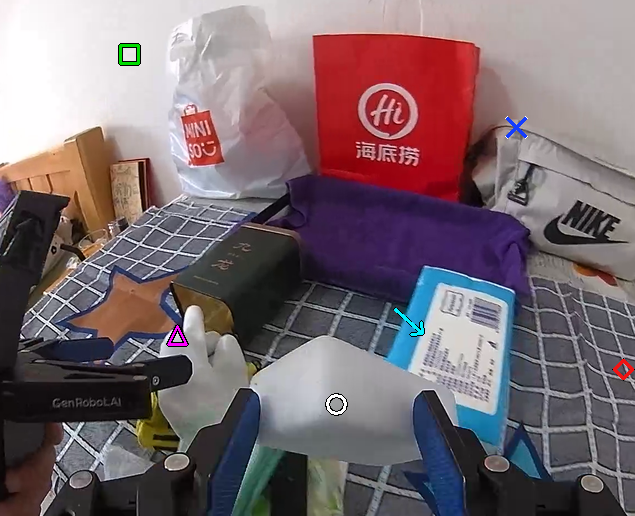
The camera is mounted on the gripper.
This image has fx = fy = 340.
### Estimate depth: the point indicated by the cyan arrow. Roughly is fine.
23 cm

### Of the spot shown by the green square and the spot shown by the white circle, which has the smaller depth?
the spot shown by the white circle

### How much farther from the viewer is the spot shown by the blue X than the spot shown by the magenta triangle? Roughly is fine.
16 cm

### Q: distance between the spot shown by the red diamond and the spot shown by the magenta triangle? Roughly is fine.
44 cm

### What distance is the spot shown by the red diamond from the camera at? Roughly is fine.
24 cm

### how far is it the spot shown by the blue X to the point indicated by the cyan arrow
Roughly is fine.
36 cm

